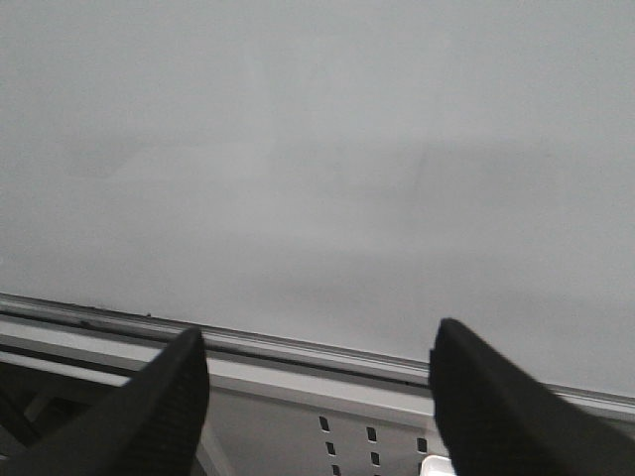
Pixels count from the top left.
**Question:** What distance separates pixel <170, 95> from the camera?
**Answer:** I'd say 0.23 meters.

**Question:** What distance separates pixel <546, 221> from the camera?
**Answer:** I'd say 0.21 meters.

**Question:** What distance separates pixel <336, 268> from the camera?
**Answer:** I'd say 0.27 meters.

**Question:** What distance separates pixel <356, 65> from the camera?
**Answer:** I'd say 0.19 meters.

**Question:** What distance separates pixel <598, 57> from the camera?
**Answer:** I'd say 0.17 meters.

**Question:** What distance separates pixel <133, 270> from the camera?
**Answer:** I'd say 0.32 meters.

